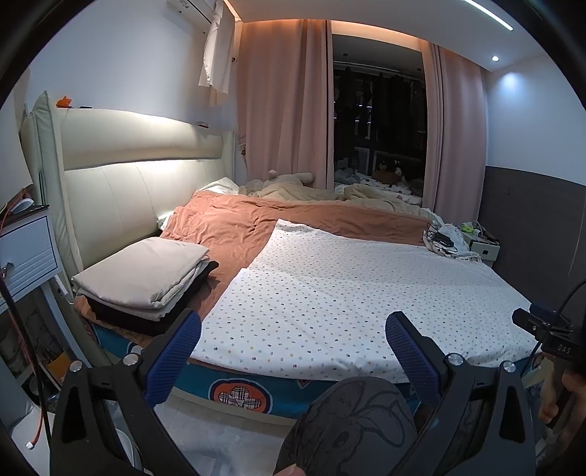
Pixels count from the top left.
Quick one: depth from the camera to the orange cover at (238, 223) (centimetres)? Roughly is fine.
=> Looks like 111 cm.
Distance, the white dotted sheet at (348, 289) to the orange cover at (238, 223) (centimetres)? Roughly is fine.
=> Straight line: 66 cm.
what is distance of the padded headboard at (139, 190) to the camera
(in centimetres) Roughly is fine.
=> That's 87 cm.
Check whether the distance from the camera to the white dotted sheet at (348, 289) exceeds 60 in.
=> No.
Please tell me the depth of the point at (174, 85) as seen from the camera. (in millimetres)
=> Roughly 1107 mm.
